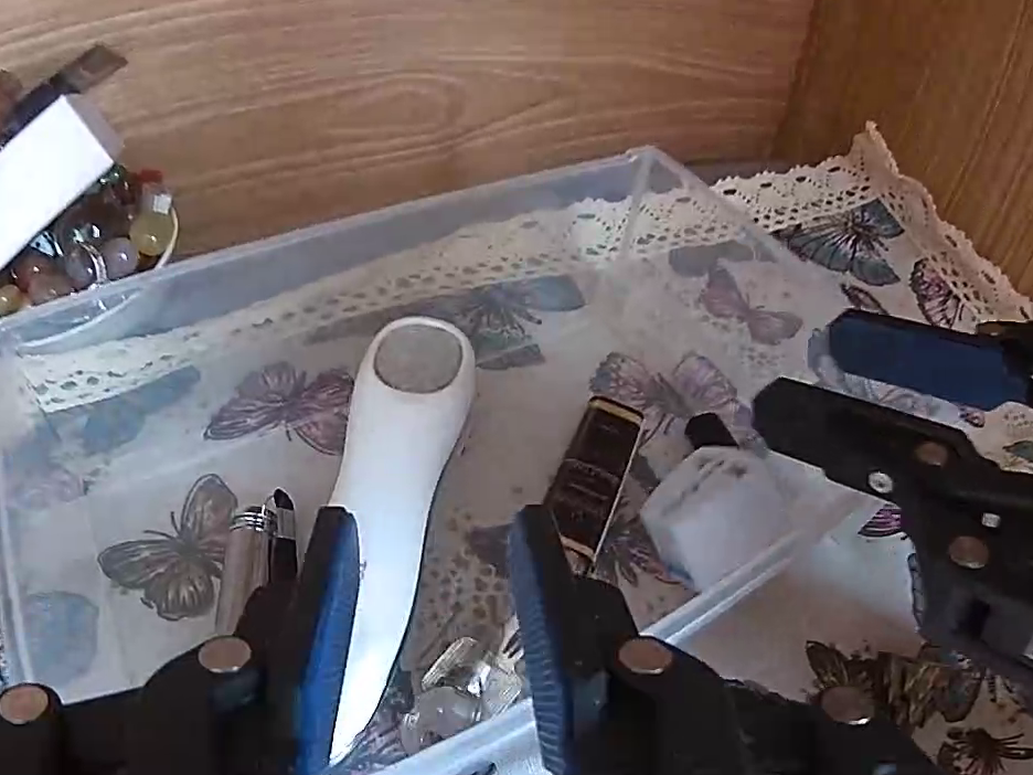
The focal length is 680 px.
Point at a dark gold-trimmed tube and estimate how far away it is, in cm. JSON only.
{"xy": [598, 467], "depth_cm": 22.2}
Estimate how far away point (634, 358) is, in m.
0.278
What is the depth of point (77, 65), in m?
0.219
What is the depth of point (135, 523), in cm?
20.9
